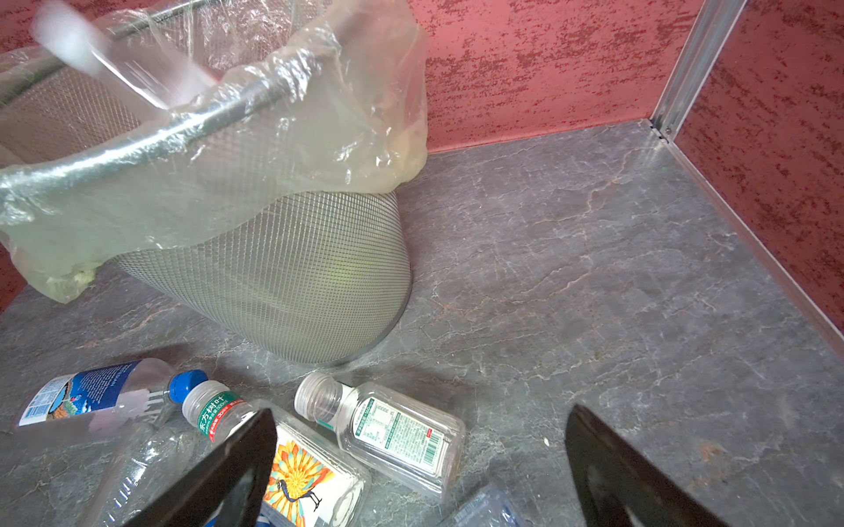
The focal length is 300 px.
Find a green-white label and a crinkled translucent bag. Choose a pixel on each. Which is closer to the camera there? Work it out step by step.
Green-white label: pixel (388, 429), depth: about 24.6 cm
Crinkled translucent bag: pixel (309, 119), depth: about 13.6 cm
Compare the depths: 13.6 < 24.6
Answer: crinkled translucent bag
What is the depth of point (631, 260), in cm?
35.8
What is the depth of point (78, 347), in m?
0.429
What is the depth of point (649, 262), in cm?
35.2
